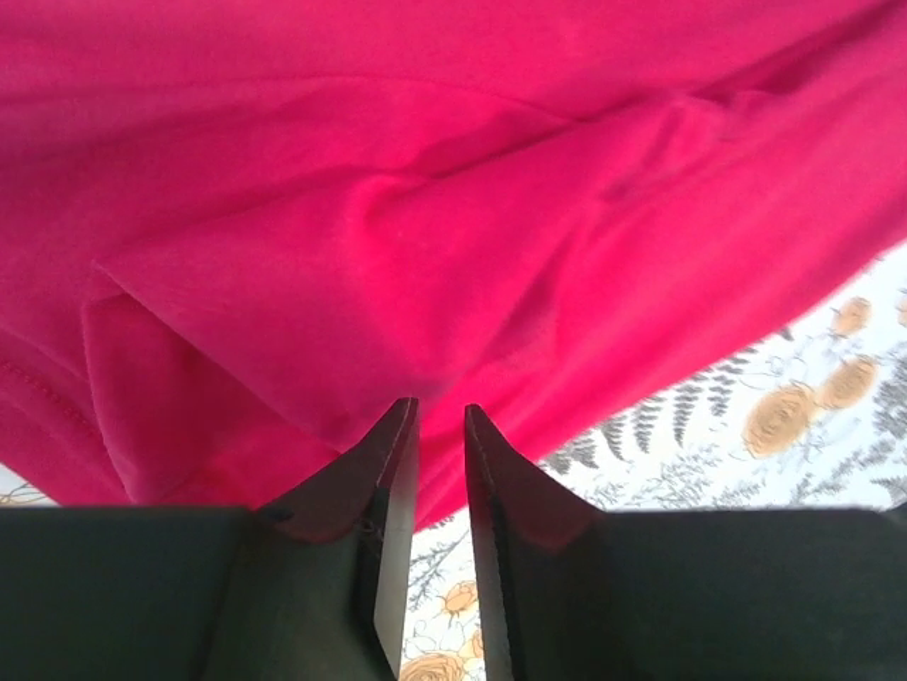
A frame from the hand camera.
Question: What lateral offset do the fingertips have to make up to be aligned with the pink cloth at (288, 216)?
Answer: 40 millimetres to the left.

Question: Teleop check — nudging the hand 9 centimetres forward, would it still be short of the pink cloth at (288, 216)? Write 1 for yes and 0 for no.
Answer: 0

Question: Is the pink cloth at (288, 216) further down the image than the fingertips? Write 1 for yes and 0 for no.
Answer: 0.

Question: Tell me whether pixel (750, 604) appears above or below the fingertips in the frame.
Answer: Below.

